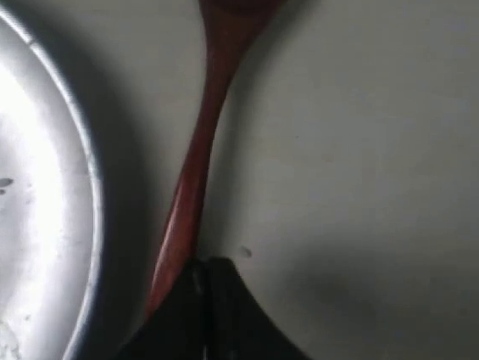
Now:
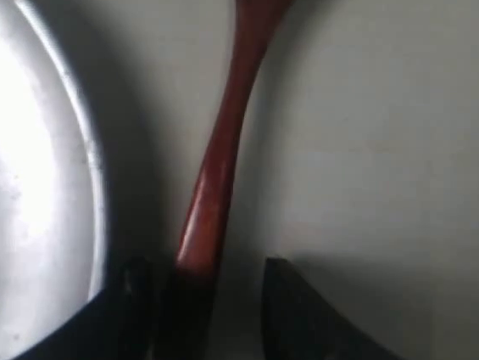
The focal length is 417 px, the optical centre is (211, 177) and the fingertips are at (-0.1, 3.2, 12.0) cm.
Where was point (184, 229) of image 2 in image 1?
[166, 225]
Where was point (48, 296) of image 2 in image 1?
[54, 283]
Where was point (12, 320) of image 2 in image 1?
[23, 304]
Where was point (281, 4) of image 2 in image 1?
[243, 43]
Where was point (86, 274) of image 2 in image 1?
[87, 263]
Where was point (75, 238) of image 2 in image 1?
[76, 234]
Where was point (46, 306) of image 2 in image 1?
[52, 292]
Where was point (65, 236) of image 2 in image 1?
[68, 233]
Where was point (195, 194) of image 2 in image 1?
[174, 200]
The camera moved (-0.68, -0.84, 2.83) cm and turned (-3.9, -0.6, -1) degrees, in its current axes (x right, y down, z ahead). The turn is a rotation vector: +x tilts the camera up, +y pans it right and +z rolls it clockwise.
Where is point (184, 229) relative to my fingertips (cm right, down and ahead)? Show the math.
In image 1: (166, 225)
Lens distortion: small
Corrected for the turn = (166, 225) rotated by (3.9, 0.6, 1) degrees = (170, 196)
Shift in y = 196 - 229 = -33 px
Pixels from centre = 196 - 177 = 19 px
Depth = (focal length * move down - pixels from centre * move ahead) / shift = (417 * (-0.84) - 19 * 2.83) / (-33) = (-350.28 - 53.77) / (-33) = -404.05 / (-33) = 12.2 cm
Right of the camera = (x - centre x) * depth / focal length = (184 - 211) * 12.2 / 417 = -0.8 cm
Down from the camera = (y - centre y) * depth / focal length = (229 - 177) * 12.2 / 417 = 1.5 cm
Offset = (right, down, depth) - fingertips = (-0.8, 1.5, 12.2) - (-0.1, 3.2, 12.0) = (-0.7, -1.7, 0.2) cm
Would closing now pinch that exact spot? maybe
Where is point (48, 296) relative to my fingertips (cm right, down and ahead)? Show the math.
In image 1: (54, 283)
Lens distortion: small
Corrected for the turn = (54, 283) rotated by (3.9, 0.6, 1) degrees = (60, 250)
Shift in y = 250 - 296 = -46 px
Pixels from centre = 250 - 177 = 73 px
Depth = (focal length * move down - pixels from centre * move ahead) / shift = (417 * (-0.84) - 73 * 2.83) / (-46) = (-350.28 - 206.59) / (-46) = -556.87 / (-46) = 12.1 cm
Right of the camera = (x - centre x) * depth / focal length = (48 - 211) * 12.1 / 417 = -4.7 cm
Down from the camera = (y - centre y) * depth / focal length = (296 - 177) * 12.1 / 417 = 3.5 cm
Offset = (right, down, depth) - fingertips = (-4.7, 3.5, 12.1) - (-0.1, 3.2, 12.0) = (-4.6, 0.3, 0.1) cm
Would closing now pinch that exact spot? maybe
